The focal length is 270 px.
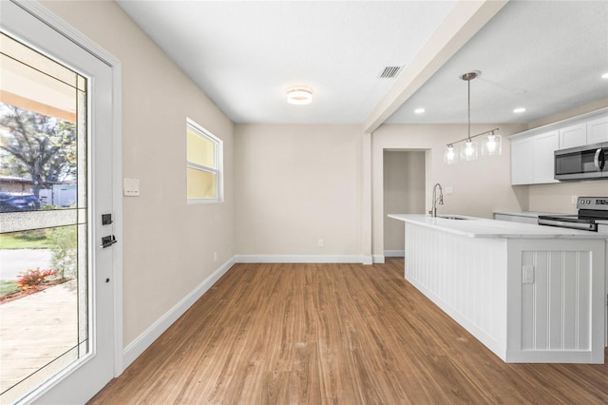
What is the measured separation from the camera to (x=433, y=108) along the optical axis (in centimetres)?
409

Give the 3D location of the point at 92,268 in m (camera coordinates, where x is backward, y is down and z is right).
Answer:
(-1.64, 0.41, -1.30)

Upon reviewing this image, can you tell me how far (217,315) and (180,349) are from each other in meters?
0.64

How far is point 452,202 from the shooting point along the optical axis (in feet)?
16.2

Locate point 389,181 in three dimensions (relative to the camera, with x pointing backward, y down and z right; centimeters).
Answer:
(-583, -47, 186)

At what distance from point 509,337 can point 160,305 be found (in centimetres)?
286

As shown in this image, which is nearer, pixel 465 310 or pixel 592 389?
pixel 592 389

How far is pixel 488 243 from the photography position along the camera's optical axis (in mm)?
2219

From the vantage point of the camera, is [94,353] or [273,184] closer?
[94,353]

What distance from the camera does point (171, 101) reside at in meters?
2.63

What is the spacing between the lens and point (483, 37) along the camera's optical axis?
7.40 ft

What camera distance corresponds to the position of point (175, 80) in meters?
2.69

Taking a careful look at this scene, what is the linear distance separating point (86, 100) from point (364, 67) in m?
2.38

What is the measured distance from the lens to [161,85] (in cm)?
243

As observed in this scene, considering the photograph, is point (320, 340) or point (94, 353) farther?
point (320, 340)

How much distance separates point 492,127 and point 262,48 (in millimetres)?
4543

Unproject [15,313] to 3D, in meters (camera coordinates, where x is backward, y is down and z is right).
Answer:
(-1.24, 0.51, -1.34)

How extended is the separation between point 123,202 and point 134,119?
653mm

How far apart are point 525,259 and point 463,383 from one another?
1.01 meters

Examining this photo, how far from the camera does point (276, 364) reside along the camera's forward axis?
77.2 inches

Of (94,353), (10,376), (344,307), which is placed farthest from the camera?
(344,307)

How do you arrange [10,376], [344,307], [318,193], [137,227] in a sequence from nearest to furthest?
[10,376] → [137,227] → [344,307] → [318,193]

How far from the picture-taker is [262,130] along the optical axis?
4.99 metres
